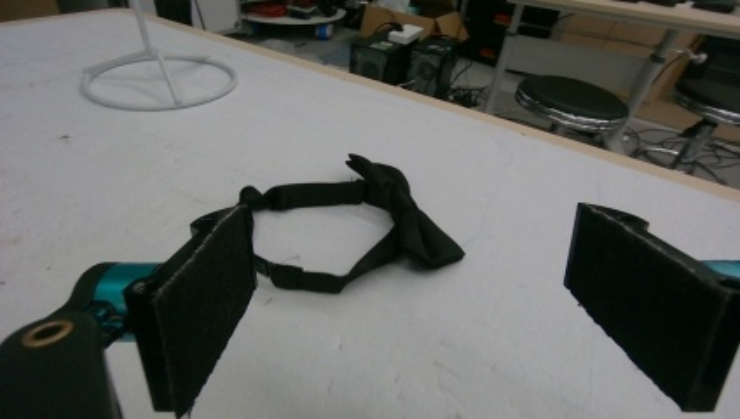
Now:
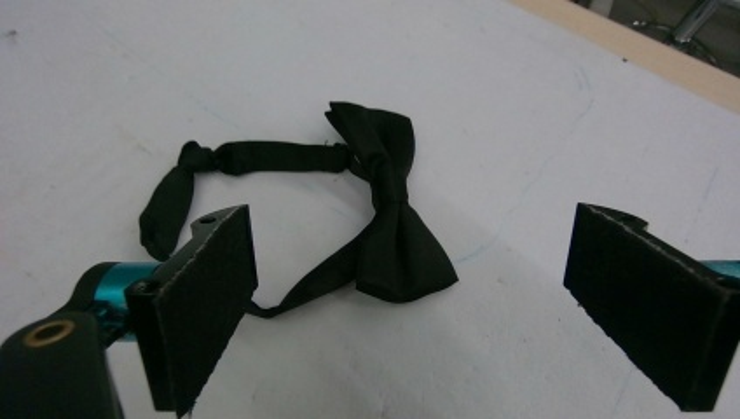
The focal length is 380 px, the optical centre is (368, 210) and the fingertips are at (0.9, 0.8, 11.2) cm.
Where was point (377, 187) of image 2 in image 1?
[393, 203]
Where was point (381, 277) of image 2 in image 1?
[415, 249]
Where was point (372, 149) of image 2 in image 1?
[385, 179]
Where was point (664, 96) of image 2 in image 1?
[554, 151]
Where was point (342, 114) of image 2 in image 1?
[360, 159]
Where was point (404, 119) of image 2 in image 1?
[396, 169]
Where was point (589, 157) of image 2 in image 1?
[522, 184]
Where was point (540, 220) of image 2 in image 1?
[505, 220]
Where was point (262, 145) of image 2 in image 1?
[302, 186]
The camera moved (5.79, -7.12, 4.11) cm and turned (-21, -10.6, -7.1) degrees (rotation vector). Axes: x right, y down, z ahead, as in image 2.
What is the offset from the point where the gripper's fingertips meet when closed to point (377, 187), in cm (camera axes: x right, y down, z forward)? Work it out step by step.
Match in image 1: (393, 203)
Lens distortion: small
Corrected for the turn = (393, 203) rotated by (21, 10.6, 7.1) degrees = (481, 62)
Parallax in y = 62 - 187 = -125 px
Pixels from centre = 62 - 210 = -148 px
Depth = (focal length * move down - pixels from centre * move ahead) / parallax = (380 * (-7.12) - (-148) * 4.11) / (-125) = (-2705.6 - (-608.28)) / (-125) = -2097.32 / (-125) = 16.8 cm
Right of the camera = (x - centre x) * depth / focal length = (377 - 368) * 16.8 / 380 = 0.4 cm
Down from the camera = (y - centre y) * depth / focal length = (187 - 210) * 16.8 / 380 = -1.0 cm
Offset = (right, down, depth) - fingertips = (0.4, -1.0, 16.8) - (0.9, 0.8, 11.2) = (-0.5, -1.8, 5.6) cm
Is that point where the fingertips would close? no
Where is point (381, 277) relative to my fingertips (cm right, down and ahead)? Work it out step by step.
Match in image 1: (415, 249)
Lens distortion: small
Corrected for the turn = (415, 249) rotated by (21, 10.6, 7.1) degrees = (495, 117)
Parallax in y = 117 - 277 = -160 px
Pixels from centre = 117 - 210 = -93 px
Depth = (focal length * move down - pixels from centre * move ahead) / parallax = (380 * (-7.12) - (-93) * 4.11) / (-160) = (-2705.6 - (-382.23)) / (-160) = -2323.37 / (-160) = 14.5 cm
Right of the camera = (x - centre x) * depth / focal length = (381 - 368) * 14.5 / 380 = 0.5 cm
Down from the camera = (y - centre y) * depth / focal length = (277 - 210) * 14.5 / 380 = 2.6 cm
Offset = (right, down, depth) - fingertips = (0.5, 2.6, 14.5) - (0.9, 0.8, 11.2) = (-0.4, 1.8, 3.3) cm
Is that point where the fingertips would close? no
